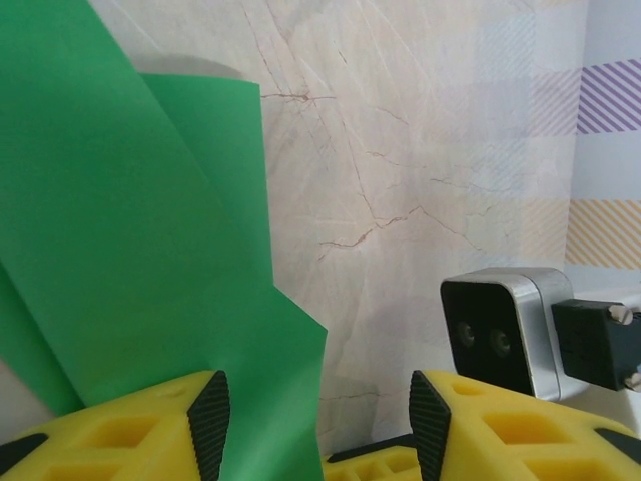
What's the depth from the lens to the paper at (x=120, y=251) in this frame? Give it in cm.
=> 7 centimeters
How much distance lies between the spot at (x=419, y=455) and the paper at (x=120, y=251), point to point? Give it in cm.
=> 8 centimeters
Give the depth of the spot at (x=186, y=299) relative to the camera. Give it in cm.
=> 8 centimeters
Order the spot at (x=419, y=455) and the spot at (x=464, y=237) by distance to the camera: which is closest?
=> the spot at (x=419, y=455)
